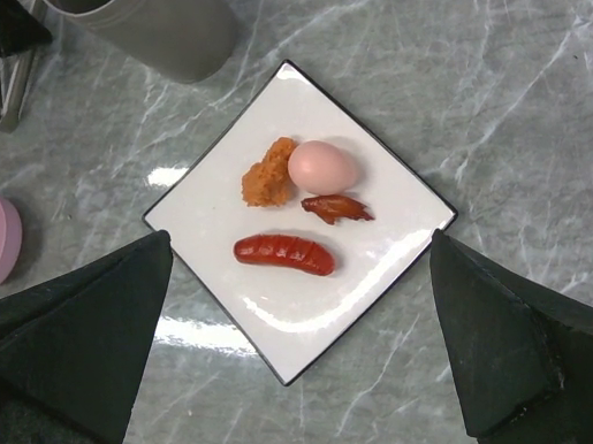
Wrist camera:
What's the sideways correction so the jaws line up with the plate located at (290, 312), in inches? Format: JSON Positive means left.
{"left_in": 0.6}

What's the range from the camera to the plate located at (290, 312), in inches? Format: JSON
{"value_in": 16.2}

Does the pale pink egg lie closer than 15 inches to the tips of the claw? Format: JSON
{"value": true}

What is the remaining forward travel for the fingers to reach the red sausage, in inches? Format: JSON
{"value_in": 5.2}

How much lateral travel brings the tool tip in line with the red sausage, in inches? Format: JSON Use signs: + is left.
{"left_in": 0.9}

